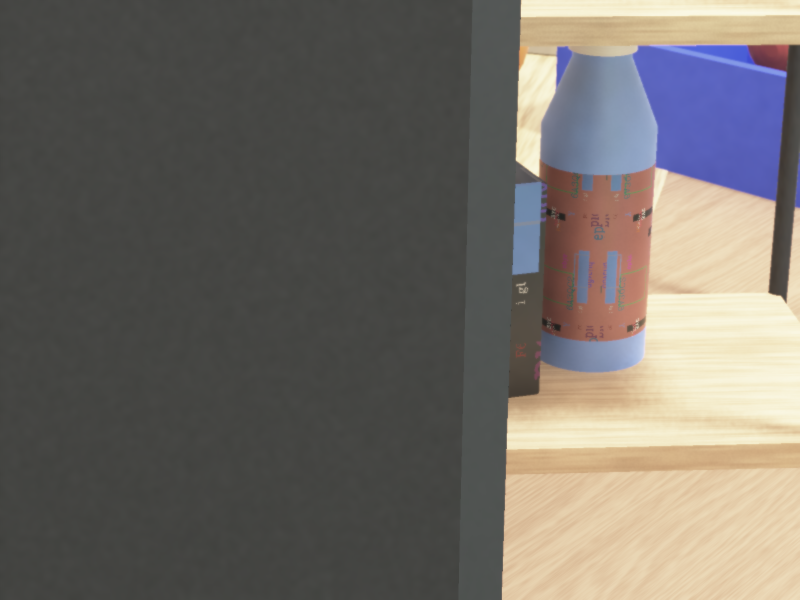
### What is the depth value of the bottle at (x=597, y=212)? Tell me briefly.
The camera is separated from the bottle at (x=597, y=212) by 85.4 cm.

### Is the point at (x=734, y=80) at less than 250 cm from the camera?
yes

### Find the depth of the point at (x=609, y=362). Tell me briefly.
The camera sees the point at (x=609, y=362) at a depth of 88.1 cm.

